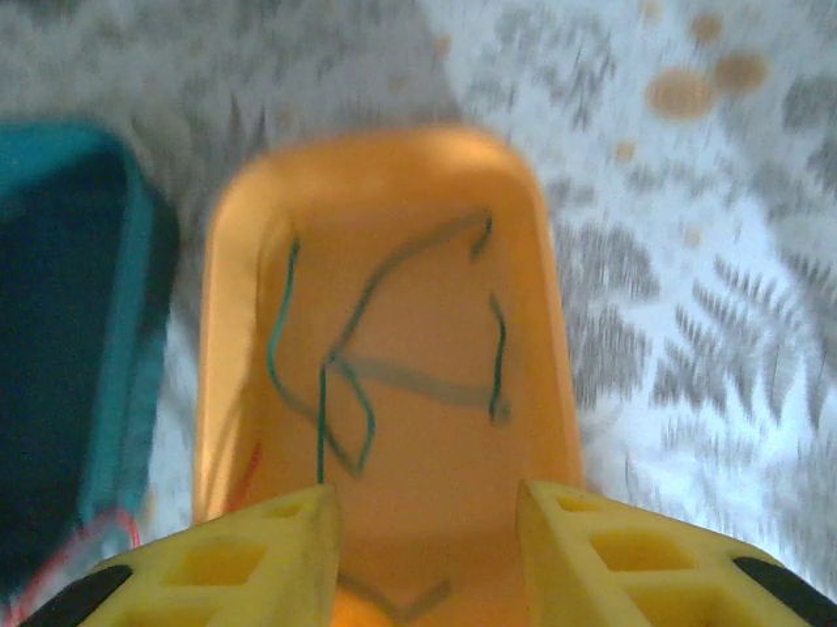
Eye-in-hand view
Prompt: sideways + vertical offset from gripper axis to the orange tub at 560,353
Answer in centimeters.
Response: It's 5.8 centimeters right and 3.5 centimeters down.

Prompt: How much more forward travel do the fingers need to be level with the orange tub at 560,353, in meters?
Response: Around 0.119 meters to go.

